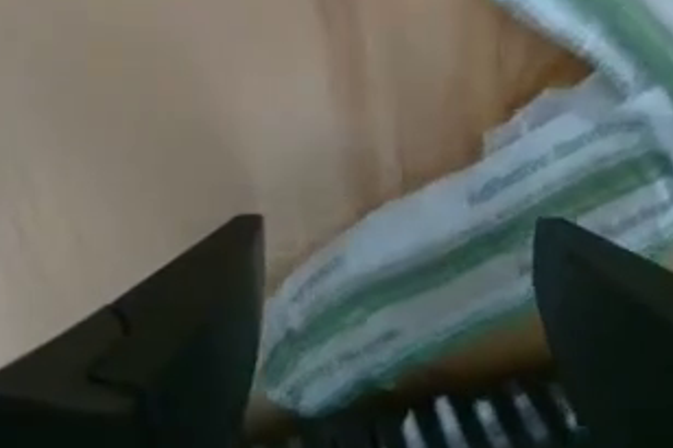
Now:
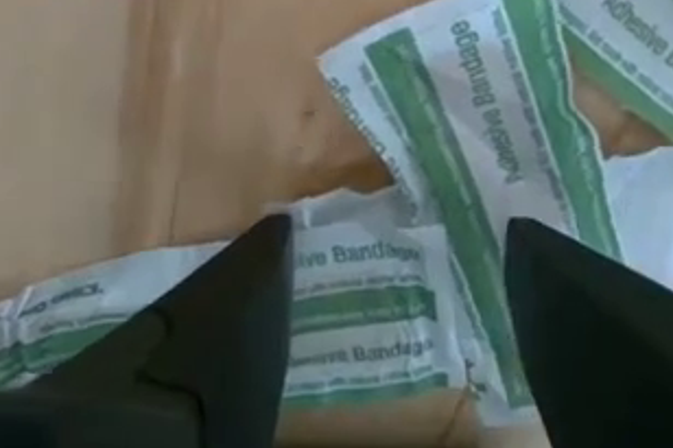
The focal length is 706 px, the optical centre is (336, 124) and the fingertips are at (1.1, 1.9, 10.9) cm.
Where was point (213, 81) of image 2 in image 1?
[404, 21]
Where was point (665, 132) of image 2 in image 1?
out of view
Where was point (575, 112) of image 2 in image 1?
out of view
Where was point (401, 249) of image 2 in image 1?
[622, 124]
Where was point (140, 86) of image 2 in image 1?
[340, 47]
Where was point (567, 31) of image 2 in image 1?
out of view
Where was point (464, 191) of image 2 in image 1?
[671, 51]
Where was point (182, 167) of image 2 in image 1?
[397, 113]
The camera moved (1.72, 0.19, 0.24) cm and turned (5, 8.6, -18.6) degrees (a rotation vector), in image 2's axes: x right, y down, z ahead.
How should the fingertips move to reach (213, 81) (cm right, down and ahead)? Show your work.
Same point in image 1: (404, 21)
Lens distortion: small
Without the rotation = (404, 21) rotated by (-5, -8.6, 18.6) degrees = (318, 92)
Shift in x = 318 − 213 = 105 px
Pixels from centre = 318 − 336 = -18 px
Depth = (focal length × move right − pixels from centre × move ahead) ÷ shift = (706 × 1.72 − (-18) × 0.24) ÷ 105 = (1214.32 − (-4.32)) ÷ 105 = 1218.64 ÷ 105 = 11.6 cm
Right of the camera = (x − centre x) × depth ÷ focal length = (213 − 336) × 11.6 ÷ 706 = -2.0 cm
Down from the camera = (y − centre y) × depth ÷ focal length = (81 − 124) × 11.6 ÷ 706 = -0.7 cm
From the fingertips = (right, down, depth) − fingertips = (-2.0, -0.7, 11.6) − (1.1, 1.9, 10.9) = (-3.1, -2.6, 0.7) cm
Would closing now pinch that exact spot? no
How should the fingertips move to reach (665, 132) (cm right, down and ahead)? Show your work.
Same point in image 1: out of view, so can't triangulate
Estimated depth ≈ 11.8 cm
Right of the camera = (x − centre x) × depth ÷ focal length = (665 − 336) × 11.8 ÷ 706 = 5.5 cm
Down from the camera = (y − centre y) × depth ÷ focal length = (132 − 124) × 11.8 ÷ 706 = 0.1 cm
From the fingertips = (right, down, depth) − fingertips = (5.5, 0.1, 11.8) − (1.1, 1.9, 10.9) = (4.4, -1.8, 0.9) cm
Would closing now pinch that exact spot? maybe
